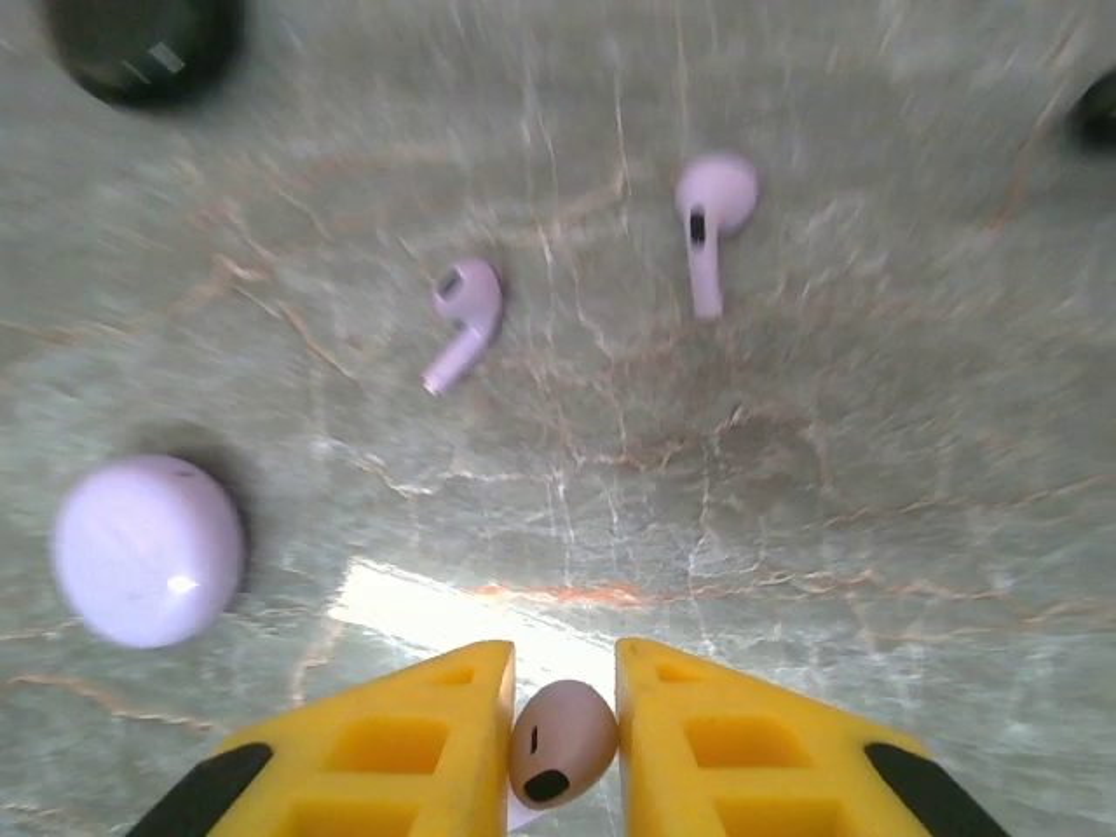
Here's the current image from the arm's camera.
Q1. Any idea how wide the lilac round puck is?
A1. roughly 4.9 cm

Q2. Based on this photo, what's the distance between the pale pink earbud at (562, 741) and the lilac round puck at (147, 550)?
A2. roughly 13.1 cm

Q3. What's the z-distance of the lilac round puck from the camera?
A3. roughly 16.6 cm

